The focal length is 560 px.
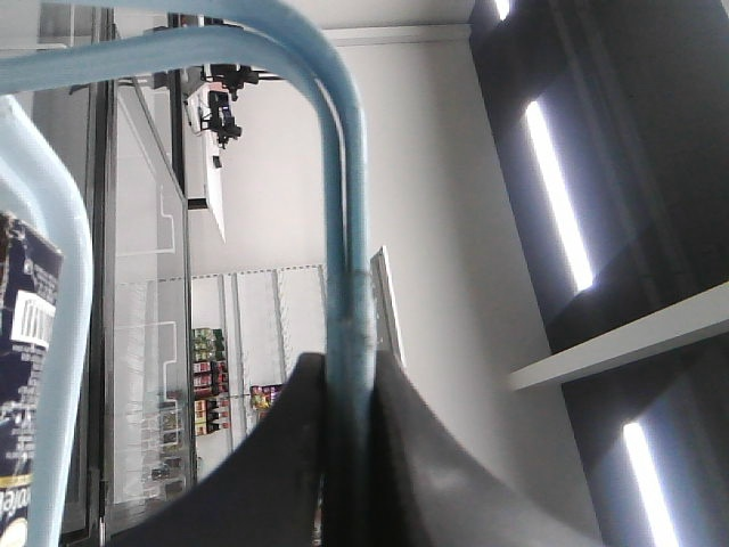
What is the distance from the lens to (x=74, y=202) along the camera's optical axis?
0.244 m

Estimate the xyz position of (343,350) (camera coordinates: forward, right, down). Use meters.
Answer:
(0.098, -0.001, 0.018)

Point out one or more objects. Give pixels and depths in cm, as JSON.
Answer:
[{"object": "basket", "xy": [345, 205], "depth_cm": 10.9}]

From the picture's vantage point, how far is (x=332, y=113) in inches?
4.21

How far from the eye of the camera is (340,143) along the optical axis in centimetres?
10.6

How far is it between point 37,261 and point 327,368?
168 millimetres

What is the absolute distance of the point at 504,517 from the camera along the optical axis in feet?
0.213

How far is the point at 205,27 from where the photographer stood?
124 millimetres

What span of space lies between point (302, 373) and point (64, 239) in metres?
0.175

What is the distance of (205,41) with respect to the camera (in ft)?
0.409

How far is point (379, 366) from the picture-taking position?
107 millimetres

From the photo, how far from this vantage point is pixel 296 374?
0.102 metres

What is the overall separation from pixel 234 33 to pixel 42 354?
161 millimetres

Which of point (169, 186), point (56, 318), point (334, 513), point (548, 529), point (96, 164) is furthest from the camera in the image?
point (169, 186)

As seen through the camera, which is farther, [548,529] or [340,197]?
[340,197]

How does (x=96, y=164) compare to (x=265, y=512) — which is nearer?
(x=265, y=512)

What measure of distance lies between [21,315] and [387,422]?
173 millimetres

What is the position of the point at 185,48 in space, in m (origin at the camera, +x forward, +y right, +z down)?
(0.127, -0.037, -0.045)
